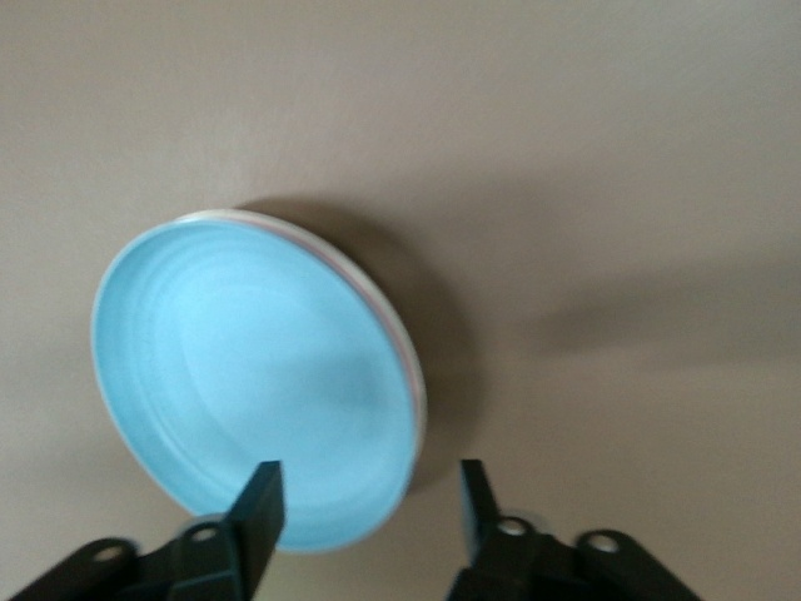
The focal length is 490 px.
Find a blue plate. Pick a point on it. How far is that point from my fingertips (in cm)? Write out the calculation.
Where the fingertips would meet: at (371, 478), depth: about 16.4 cm
Blue plate: at (245, 347), depth: about 26.1 cm
Ahead = object depth - fingertip depth = 26.1 - 16.4 = 9.7 cm
Right of the fingertips: about -7.4 cm
Down from the fingertips: about -3.5 cm
Straight-line distance = sqrt(ahead^2 + right^2 + down^2) = sqrt(9.7^2 + (-7.4)^2 + (-3.5)^2) = 12.7 cm
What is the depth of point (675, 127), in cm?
18.8
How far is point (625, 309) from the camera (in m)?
0.219
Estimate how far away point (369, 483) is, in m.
0.261
